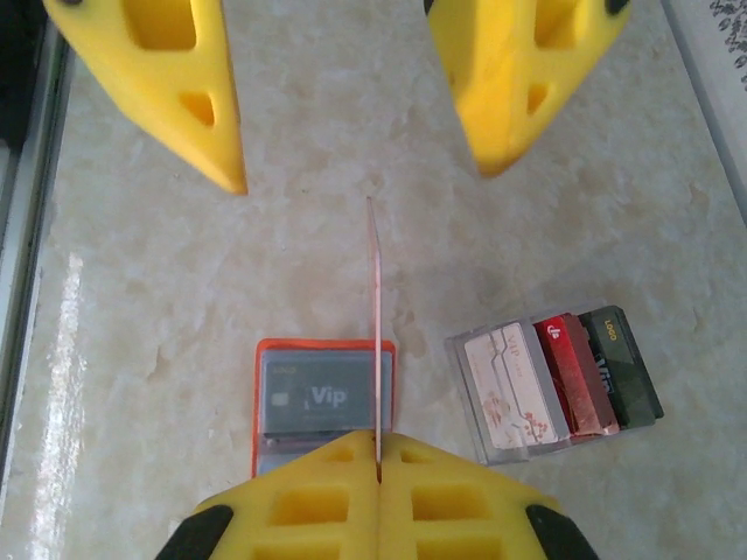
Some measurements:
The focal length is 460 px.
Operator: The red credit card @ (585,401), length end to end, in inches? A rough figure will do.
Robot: 3
